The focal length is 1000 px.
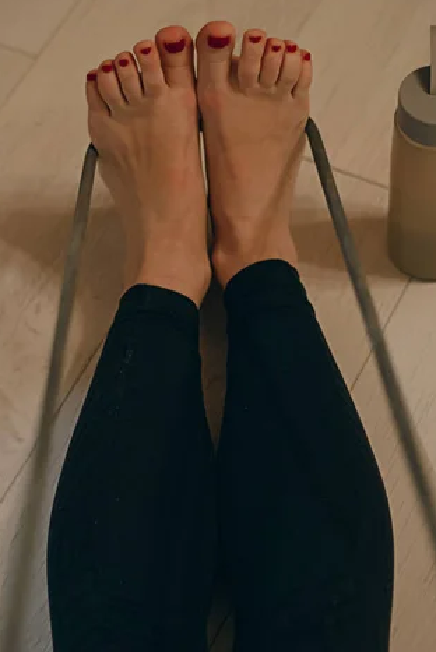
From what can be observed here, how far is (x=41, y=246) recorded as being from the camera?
1105 millimetres

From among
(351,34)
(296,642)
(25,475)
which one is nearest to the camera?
(296,642)

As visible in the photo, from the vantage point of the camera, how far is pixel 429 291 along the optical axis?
3.39 feet

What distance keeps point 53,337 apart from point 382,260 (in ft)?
1.16

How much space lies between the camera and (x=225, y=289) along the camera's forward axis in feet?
3.12

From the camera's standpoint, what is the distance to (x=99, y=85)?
1.02 metres

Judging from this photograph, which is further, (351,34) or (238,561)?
(351,34)

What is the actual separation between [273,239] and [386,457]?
0.78 feet

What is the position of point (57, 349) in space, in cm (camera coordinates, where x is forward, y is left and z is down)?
(103, 17, 2)

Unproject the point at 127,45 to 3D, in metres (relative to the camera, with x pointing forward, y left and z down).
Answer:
(1.22, 0.11, -0.34)

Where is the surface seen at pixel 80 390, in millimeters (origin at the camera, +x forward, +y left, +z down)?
(1020, 140, 65)

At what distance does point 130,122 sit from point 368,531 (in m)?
0.49

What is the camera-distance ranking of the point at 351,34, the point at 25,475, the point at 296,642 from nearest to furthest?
1. the point at 296,642
2. the point at 25,475
3. the point at 351,34

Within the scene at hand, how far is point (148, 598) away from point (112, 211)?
1.62ft

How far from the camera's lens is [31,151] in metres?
1.16

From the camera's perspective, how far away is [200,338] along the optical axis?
3.39 feet

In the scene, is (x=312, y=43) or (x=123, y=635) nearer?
(x=123, y=635)

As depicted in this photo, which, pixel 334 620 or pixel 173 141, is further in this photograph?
pixel 173 141

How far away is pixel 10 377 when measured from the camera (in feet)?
3.39

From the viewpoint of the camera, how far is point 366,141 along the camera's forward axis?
112 cm

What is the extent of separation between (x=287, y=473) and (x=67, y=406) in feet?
0.99

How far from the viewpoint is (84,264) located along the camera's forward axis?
3.56 feet

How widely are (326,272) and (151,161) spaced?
0.22 m
